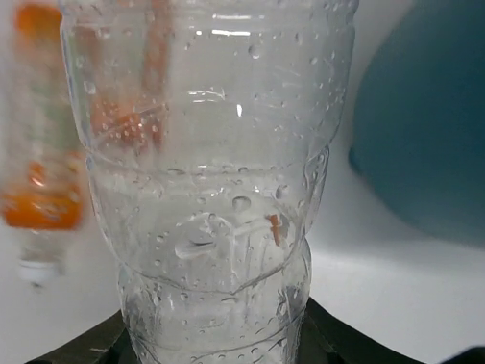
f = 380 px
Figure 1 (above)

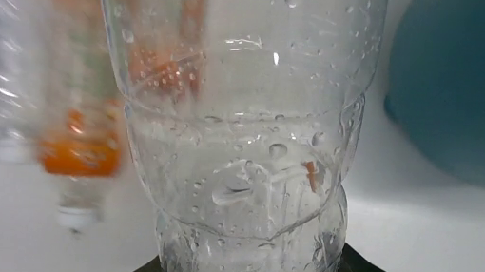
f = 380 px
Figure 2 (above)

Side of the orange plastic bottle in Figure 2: left.
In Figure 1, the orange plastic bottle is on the left.
